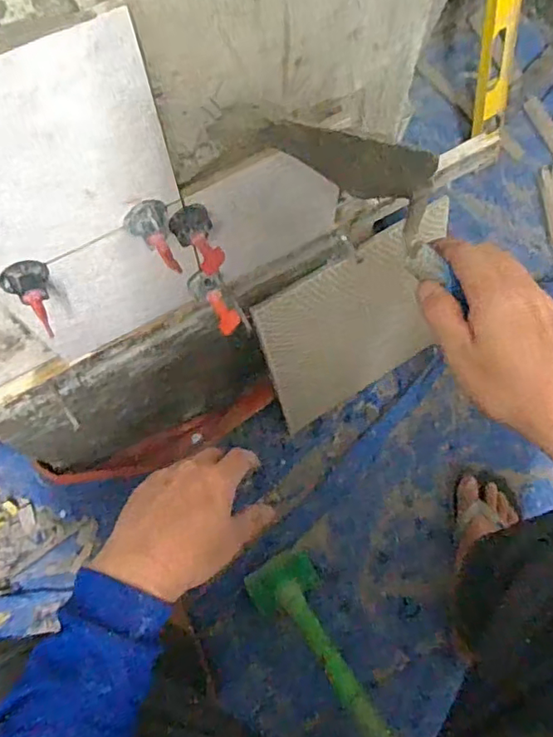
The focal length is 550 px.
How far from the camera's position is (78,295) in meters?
0.43

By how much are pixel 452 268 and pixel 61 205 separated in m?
0.26

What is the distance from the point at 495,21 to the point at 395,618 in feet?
2.99

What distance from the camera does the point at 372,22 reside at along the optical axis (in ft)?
1.26

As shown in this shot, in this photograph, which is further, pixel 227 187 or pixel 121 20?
pixel 227 187

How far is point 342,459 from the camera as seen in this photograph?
2.882 ft

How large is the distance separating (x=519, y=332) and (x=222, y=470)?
0.22 meters

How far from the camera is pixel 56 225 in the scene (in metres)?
0.35

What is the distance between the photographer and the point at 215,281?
506 mm

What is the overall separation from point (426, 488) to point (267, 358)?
34.3 cm

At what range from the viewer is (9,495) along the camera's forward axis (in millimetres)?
843

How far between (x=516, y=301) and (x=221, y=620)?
2.067 feet

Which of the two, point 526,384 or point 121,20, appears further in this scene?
point 526,384

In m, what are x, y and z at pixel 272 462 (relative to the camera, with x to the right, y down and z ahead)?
(-0.006, 0.147, 0.859)

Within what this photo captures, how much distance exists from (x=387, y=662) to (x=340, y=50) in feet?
2.42

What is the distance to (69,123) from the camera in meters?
0.30

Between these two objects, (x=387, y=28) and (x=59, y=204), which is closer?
(x=59, y=204)

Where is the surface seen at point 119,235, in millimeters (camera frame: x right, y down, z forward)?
(-113, -96, 396)

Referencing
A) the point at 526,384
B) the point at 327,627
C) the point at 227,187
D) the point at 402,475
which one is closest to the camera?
the point at 526,384

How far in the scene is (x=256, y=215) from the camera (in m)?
0.47

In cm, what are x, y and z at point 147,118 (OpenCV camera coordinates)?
(-7.7, -14.9, 32.7)

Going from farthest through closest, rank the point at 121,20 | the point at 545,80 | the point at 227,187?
the point at 545,80 > the point at 227,187 > the point at 121,20

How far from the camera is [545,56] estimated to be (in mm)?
1148
